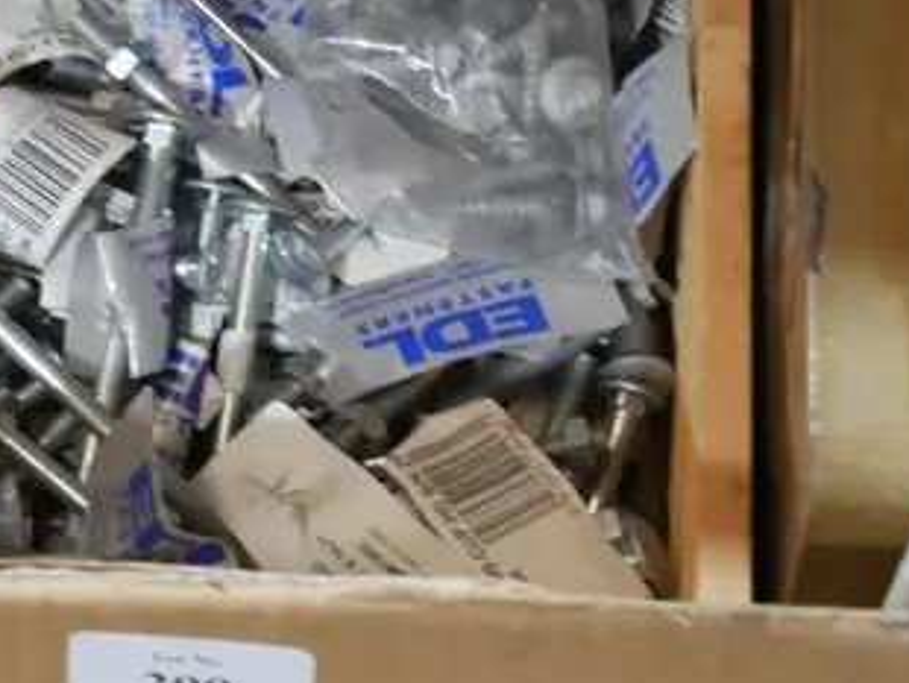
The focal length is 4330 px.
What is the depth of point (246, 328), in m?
0.854
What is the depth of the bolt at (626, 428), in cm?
82.0
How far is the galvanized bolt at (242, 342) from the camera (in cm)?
86.0
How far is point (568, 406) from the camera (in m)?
0.849
